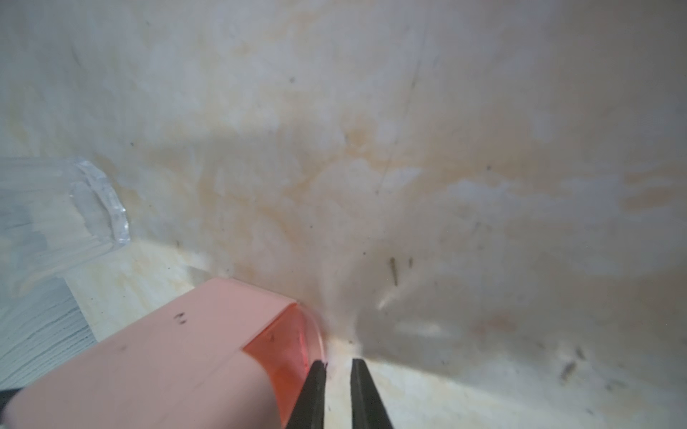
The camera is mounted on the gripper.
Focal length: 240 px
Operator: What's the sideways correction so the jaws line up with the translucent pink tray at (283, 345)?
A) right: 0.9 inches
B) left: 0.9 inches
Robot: B
